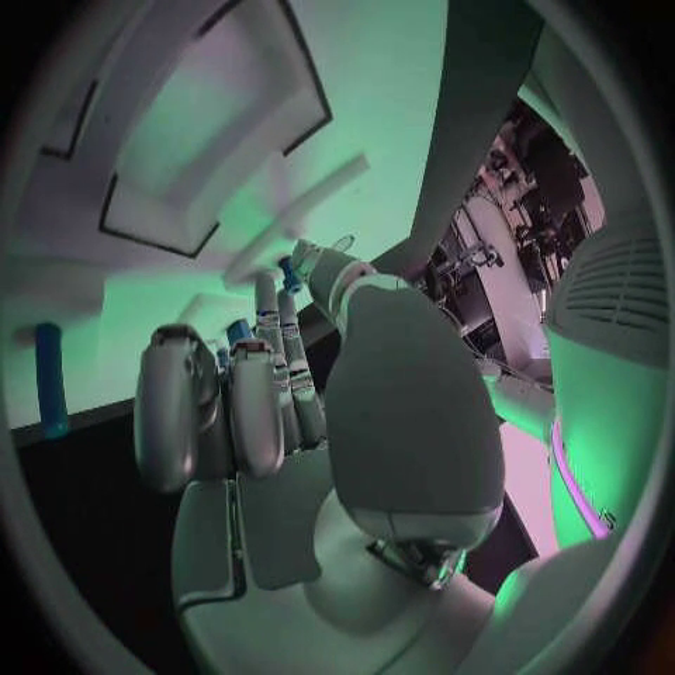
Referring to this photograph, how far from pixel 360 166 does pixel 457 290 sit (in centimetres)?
159.4

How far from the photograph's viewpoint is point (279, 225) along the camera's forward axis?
10.1 centimetres

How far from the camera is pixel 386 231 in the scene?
0.184m

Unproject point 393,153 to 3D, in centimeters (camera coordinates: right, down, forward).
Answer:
(3.5, -8.7, 9.1)

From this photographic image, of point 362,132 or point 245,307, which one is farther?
point 245,307

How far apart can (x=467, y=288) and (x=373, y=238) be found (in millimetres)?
1559

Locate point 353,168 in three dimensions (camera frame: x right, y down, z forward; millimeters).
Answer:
(11, -74, 90)

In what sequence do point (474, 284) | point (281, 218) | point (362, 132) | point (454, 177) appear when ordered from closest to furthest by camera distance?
point (362, 132), point (281, 218), point (454, 177), point (474, 284)

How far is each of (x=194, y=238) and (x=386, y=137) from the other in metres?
0.099

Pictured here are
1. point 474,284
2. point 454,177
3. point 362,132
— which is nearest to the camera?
point 362,132

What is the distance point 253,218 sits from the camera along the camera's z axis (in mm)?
88

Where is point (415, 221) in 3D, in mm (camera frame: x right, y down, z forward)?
(98, -110, 200)

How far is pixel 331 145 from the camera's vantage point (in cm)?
7.1

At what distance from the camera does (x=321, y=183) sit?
3.56 inches

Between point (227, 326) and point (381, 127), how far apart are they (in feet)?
0.592

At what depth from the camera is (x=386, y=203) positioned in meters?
0.137

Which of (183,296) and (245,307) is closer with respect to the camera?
(183,296)

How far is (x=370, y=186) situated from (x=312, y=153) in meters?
0.053

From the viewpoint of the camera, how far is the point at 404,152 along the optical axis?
92mm

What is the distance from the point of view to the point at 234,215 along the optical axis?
7.8cm

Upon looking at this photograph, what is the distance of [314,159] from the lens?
7.4 cm
